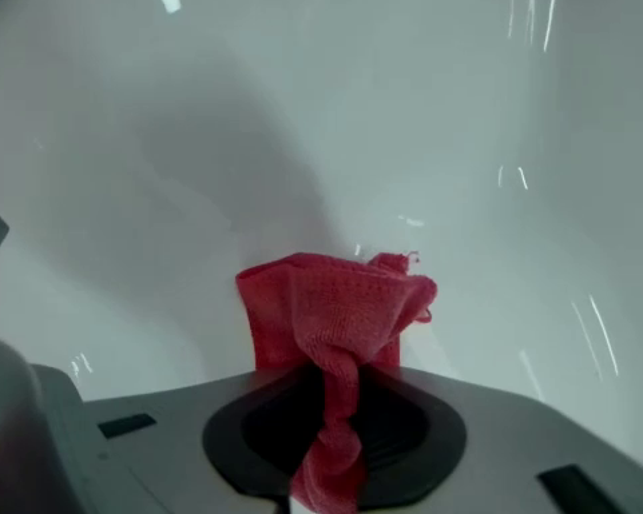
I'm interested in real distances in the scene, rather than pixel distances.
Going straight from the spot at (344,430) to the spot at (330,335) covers 6.0 cm.
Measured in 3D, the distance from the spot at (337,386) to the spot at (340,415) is 2.1 cm.
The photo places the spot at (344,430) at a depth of 8.8 cm.
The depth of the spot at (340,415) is 8.8 cm.
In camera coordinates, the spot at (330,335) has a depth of 8.4 cm.
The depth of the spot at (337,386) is 8.6 cm.
